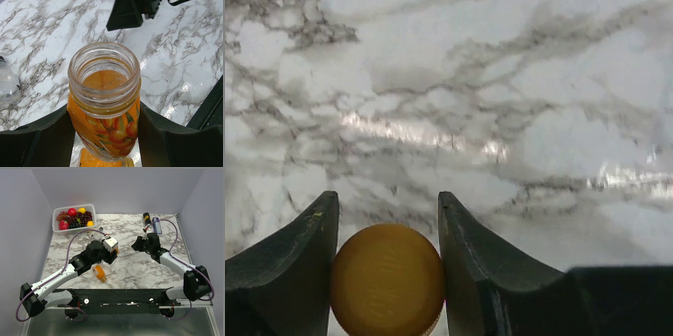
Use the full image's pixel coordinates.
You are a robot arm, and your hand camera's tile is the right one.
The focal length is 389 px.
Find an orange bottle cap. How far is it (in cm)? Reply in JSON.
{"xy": [387, 287], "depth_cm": 11.2}
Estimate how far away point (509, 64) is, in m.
0.253
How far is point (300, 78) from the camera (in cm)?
31.7
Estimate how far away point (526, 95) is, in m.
0.247
